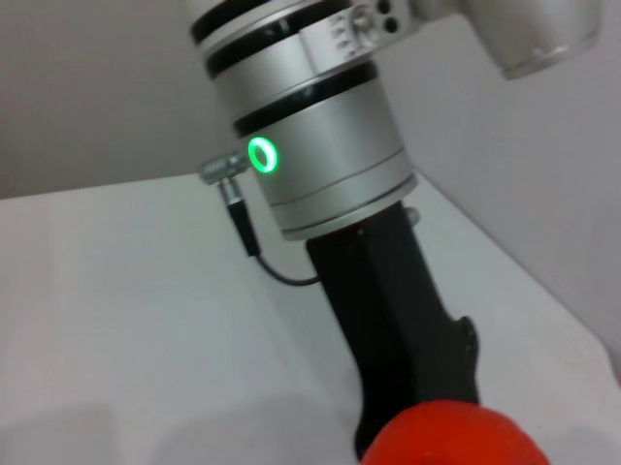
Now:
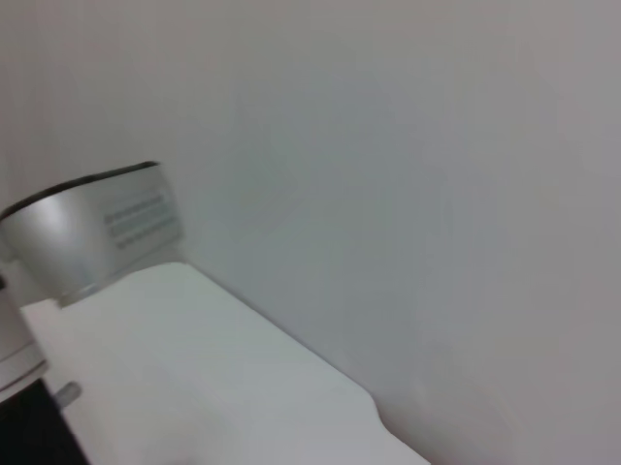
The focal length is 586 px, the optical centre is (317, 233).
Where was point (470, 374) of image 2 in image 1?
out of view
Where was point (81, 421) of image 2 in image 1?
[296, 293]
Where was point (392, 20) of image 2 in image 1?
out of view
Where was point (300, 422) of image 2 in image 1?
[521, 353]
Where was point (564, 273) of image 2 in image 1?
out of view
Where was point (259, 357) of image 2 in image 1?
[476, 271]
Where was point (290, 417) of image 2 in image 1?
[510, 344]
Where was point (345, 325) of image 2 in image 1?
[596, 261]
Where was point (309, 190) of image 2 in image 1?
[599, 96]
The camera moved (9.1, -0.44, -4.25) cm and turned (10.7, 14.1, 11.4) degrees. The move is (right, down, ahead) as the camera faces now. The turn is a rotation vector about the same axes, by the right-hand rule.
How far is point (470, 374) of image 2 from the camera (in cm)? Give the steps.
Same point in image 1: out of view, so can't triangulate
Estimated depth ≈ 48.1 cm
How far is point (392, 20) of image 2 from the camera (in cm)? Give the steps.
Same point in image 1: out of view, so can't triangulate
Estimated depth ≈ 43.1 cm
